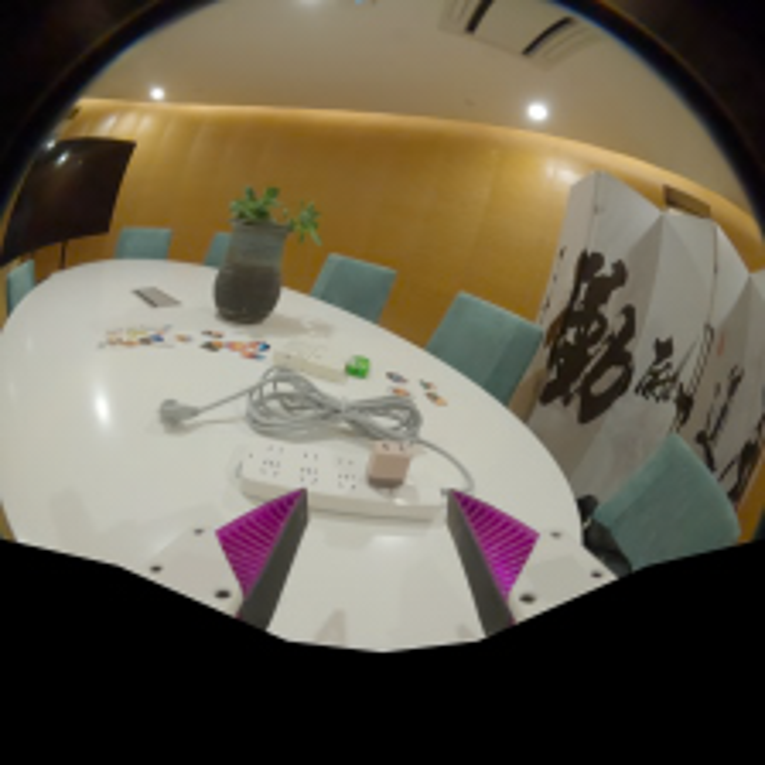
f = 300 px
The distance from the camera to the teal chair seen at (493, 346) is 117 cm.
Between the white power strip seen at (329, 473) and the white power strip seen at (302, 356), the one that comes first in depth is the white power strip seen at (329, 473).
